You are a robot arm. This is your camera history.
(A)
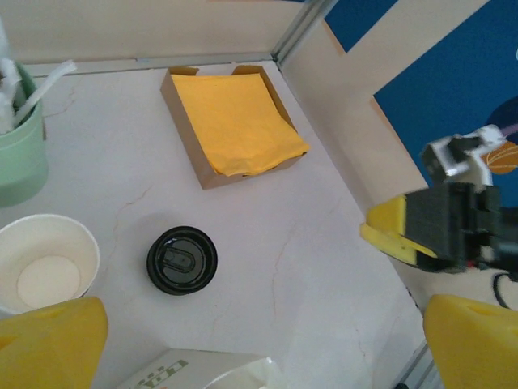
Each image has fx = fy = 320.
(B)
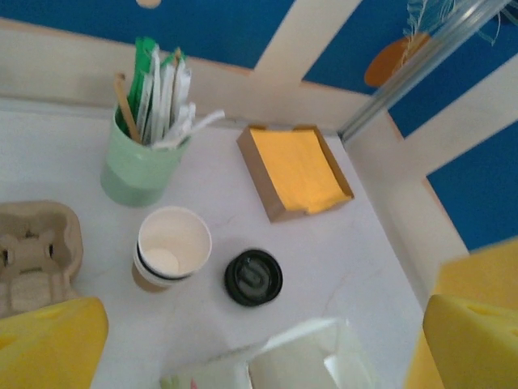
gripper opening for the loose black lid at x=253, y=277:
9.5 cm
